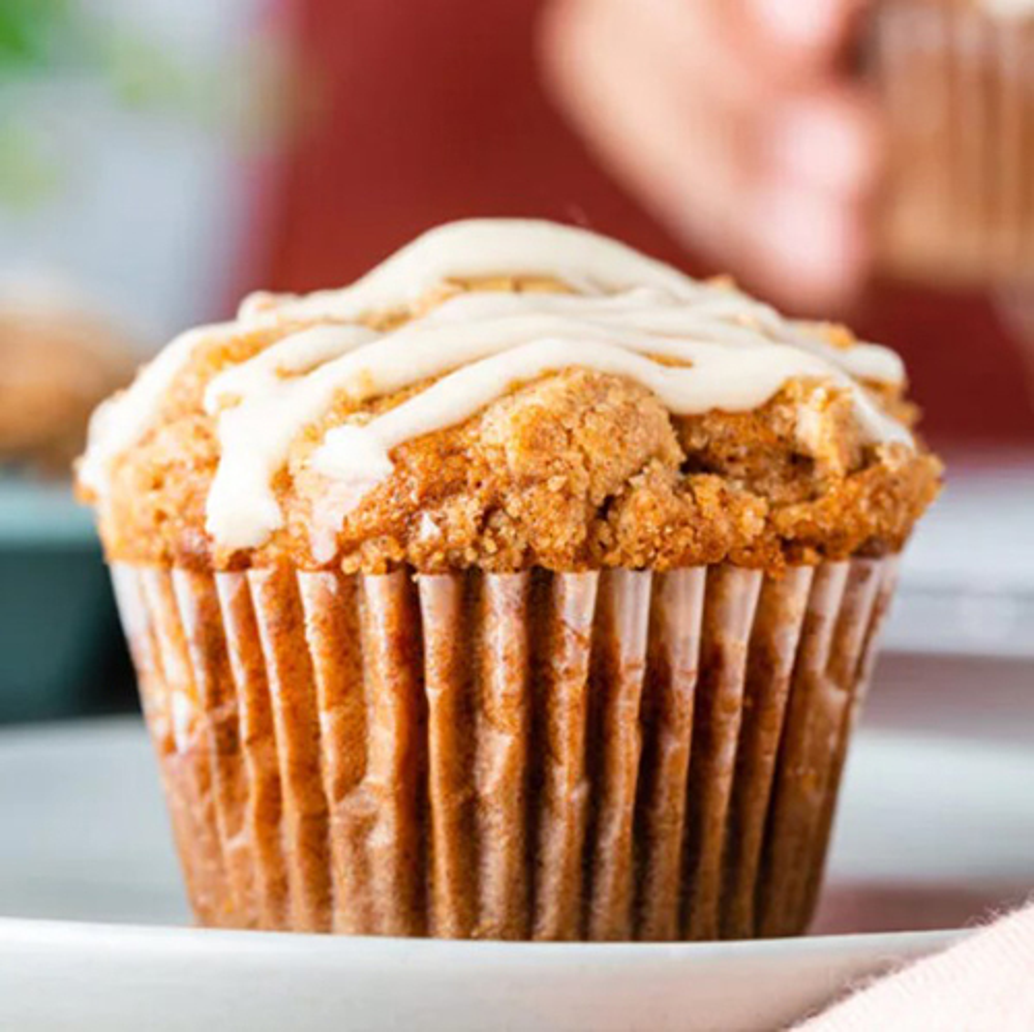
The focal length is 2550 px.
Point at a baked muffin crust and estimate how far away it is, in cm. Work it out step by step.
Location: (528, 474)
Opposite edges: (81, 487), (937, 474)
Size in pixels = √((937 - 81)² + (487 - 474)²) = 856 px
Real size ≈ 6.9 cm
Distance from the camera = focal length × real size / size in pixels = 2550 × 6.9 / 856 = 20.6 cm
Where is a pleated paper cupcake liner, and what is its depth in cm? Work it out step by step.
Location: (505, 745)
Opposite edges: (158, 745), (846, 745)
Size in pixels = 846 - 158 = 688 px
Real size ≈ 5.8 cm
Distance from the camera = focal length × real size / size in pixels = 2550 × 5.8 / 688 = 21.5 cm
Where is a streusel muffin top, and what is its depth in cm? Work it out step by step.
Location: (507, 425)
Opposite edges: (92, 431), (910, 418)
Size in pixels = √((910 - 92)² + (431 - 418)²) = 818 px
Real size ≈ 6.8 cm
Distance from the camera = focal length × real size / size in pixels = 2550 × 6.8 / 818 = 21.2 cm
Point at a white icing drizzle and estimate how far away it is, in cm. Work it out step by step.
Location: (474, 356)
Opposite edges: (102, 418), (896, 356)
Size in pixels = √((896 - 102)² + (418 - 356)²) = 796 px
Real size ≈ 6.6 cm
Distance from the camera = focal length × real size / size in pixels = 2550 × 6.6 / 796 = 21.1 cm
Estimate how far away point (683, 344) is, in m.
0.212
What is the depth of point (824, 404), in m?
0.212
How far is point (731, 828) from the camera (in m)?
0.226
